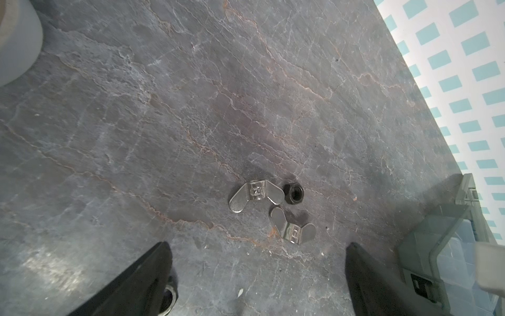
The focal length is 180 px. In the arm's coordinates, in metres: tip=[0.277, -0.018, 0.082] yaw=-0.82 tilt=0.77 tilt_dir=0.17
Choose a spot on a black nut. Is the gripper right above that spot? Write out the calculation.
Black nut: pixel (293, 190)
Spot straight below the gripper: (214, 225)
Gap right in the picture ≈ 0.090 m
Gap up in the picture ≈ 0.027 m
Picture right, in the arm's axes = (cos(yaw), sin(yaw)) = (cos(-0.82), sin(-0.82)) = (0.682, -0.731)
Picture up, in the arm's axes = (-sin(yaw), cos(yaw)) = (0.731, 0.682)
Move = gap right × picture right + gap up × picture up = 0.090 × (0.682, -0.731) + 0.027 × (0.731, 0.682) = (0.081, -0.047) m
Target = tip + move = (0.277, -0.018) + (0.081, -0.047) = (0.358, -0.065) m
Distance to move = √(0.081² + (-0.047)²) = 0.094 m
Lined up (within 0.02 m)? 0.094 ≥ 0.02, so no
